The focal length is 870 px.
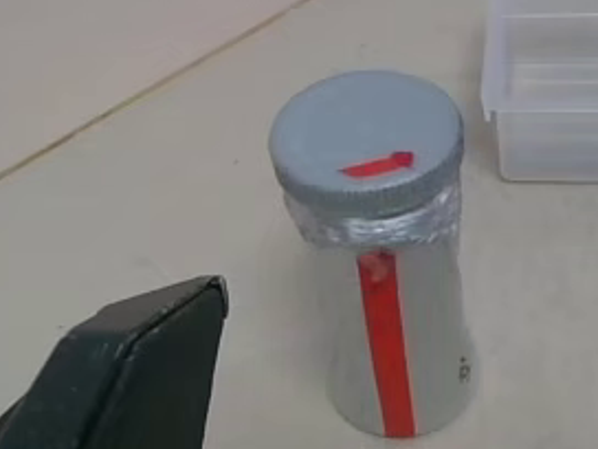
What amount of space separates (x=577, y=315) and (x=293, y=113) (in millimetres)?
125

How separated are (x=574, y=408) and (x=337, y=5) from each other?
0.248 metres

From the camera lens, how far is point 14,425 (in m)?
0.069

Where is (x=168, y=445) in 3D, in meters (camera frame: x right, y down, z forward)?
(-0.012, 0.021, 0.082)

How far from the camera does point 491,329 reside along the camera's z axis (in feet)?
0.916

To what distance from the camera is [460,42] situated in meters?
0.389

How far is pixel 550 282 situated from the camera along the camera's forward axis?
0.943 ft

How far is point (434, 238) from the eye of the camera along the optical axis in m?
0.209

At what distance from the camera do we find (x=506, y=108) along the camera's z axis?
319 mm

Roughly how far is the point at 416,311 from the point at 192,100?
0.204 metres

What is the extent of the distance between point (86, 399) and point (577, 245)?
25.3cm

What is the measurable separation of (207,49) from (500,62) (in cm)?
14.5

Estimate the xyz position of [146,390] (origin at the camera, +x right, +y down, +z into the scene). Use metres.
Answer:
(-0.013, 0.014, 0.077)

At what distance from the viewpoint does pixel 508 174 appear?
1.060 ft

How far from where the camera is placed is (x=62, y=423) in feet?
0.226

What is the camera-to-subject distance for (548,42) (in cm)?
37.8

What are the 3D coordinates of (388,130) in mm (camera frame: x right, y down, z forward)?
(22, -22, 206)
